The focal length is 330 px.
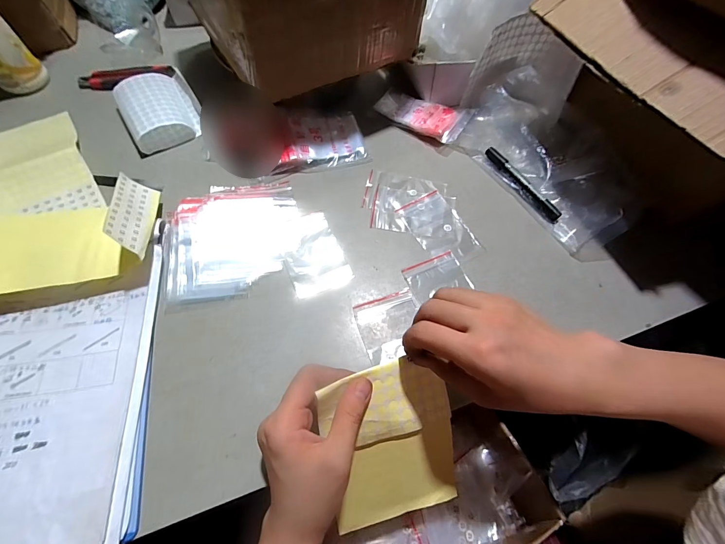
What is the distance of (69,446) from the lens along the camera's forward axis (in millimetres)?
286

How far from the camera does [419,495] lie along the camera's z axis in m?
0.33

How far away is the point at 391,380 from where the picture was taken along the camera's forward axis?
288mm

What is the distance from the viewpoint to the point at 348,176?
1.496ft

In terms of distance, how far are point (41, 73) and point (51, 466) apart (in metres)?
0.57

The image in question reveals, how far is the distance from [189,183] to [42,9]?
402 mm

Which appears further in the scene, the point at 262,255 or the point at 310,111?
the point at 310,111

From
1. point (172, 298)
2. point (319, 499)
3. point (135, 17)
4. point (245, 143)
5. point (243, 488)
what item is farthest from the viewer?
point (135, 17)

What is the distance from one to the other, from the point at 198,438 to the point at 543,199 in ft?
1.56

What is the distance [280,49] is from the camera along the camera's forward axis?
1.186 ft

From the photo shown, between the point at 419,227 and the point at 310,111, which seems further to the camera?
the point at 310,111

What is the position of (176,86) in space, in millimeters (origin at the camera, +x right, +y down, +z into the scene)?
(-283, -281, 498)

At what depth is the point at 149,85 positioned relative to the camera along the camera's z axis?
0.48 m

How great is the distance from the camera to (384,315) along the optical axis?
0.36 meters

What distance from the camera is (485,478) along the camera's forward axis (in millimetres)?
401

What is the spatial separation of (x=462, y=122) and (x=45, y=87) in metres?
0.65

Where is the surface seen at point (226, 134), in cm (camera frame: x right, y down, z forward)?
(-19.4, -19.7, 46.9)

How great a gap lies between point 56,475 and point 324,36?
49.7 cm

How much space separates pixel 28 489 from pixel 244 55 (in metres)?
0.45

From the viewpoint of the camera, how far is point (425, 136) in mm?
486

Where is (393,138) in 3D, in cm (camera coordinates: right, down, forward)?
(4.7, -20.0, 49.3)

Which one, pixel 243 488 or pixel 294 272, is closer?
pixel 243 488

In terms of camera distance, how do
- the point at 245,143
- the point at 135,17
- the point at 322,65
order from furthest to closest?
the point at 135,17, the point at 245,143, the point at 322,65
